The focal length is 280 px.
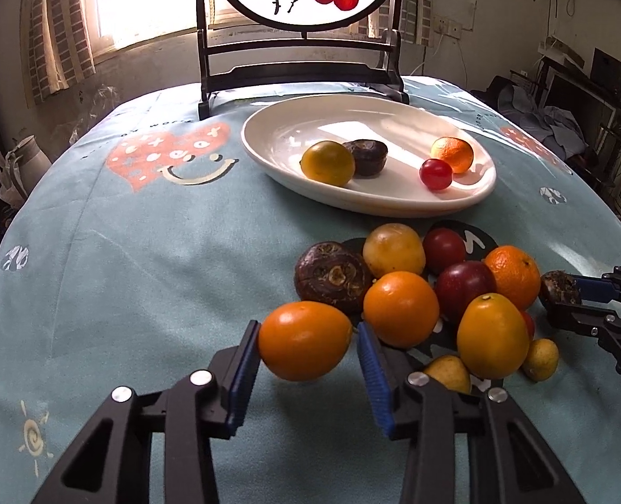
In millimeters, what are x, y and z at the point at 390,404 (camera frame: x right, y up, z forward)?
(22, -43, 66)

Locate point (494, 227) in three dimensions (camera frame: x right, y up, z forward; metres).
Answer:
(0.163, 0.022, 0.204)

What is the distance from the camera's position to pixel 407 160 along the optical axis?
10.25 inches

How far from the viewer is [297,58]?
880 millimetres

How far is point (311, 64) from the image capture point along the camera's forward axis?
40.2cm

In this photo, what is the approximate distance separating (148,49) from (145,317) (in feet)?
3.54

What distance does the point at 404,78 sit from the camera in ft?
1.90

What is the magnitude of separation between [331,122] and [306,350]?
296 millimetres

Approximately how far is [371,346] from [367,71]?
50.8cm

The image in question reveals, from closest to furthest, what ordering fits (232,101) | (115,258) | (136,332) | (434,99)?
(136,332), (115,258), (232,101), (434,99)

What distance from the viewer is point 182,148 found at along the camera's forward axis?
26.9cm

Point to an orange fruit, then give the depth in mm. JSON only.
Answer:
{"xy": [304, 340], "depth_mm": 104}

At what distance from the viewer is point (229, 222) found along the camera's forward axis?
19.3 cm

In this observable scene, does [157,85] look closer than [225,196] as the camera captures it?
No

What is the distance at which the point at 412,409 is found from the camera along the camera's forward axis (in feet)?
0.21

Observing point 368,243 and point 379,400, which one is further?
point 368,243

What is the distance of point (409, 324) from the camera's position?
0.393 feet

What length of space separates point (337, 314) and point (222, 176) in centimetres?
18.1
